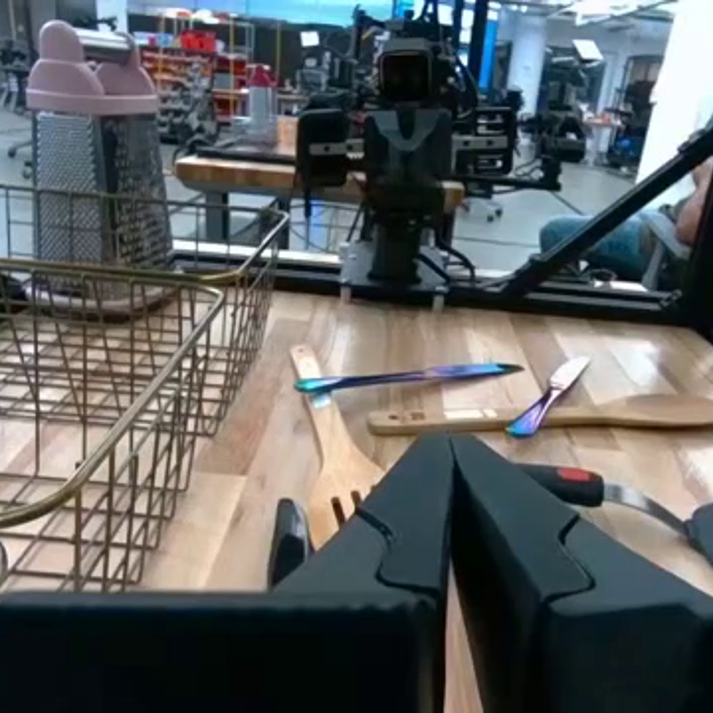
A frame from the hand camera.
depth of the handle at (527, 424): 19.8 inches
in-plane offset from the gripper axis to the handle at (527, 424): Right 3.7 inches, then down 6.4 inches
